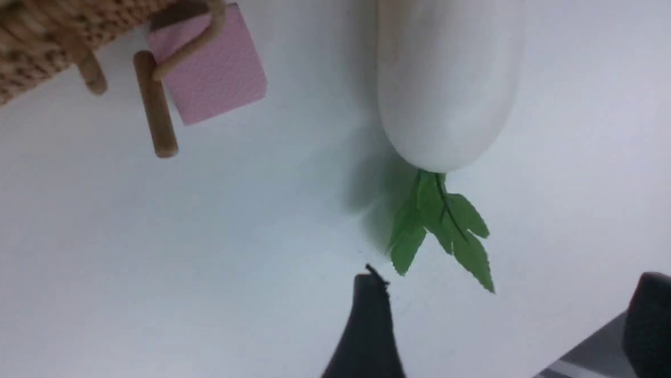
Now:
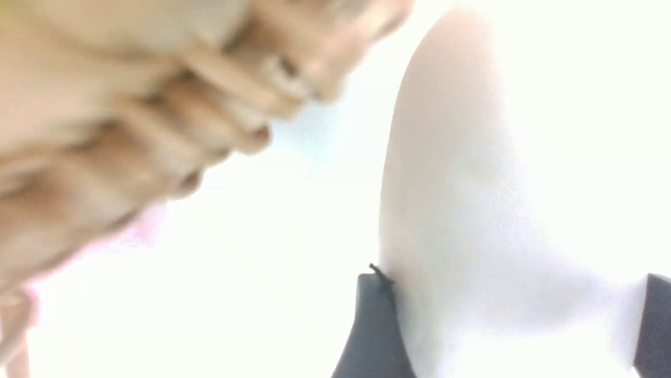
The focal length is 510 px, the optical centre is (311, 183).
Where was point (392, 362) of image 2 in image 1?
on the gripper
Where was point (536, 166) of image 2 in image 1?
out of view
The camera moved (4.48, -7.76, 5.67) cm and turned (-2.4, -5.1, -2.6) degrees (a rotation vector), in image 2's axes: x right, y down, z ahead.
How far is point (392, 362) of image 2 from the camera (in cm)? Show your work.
Same point in image 1: it moves with the camera, so can't triangulate
Depth ≈ 8.0 cm
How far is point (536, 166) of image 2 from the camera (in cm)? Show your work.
Same point in image 1: out of view, so can't triangulate
Depth ≈ 10.4 cm
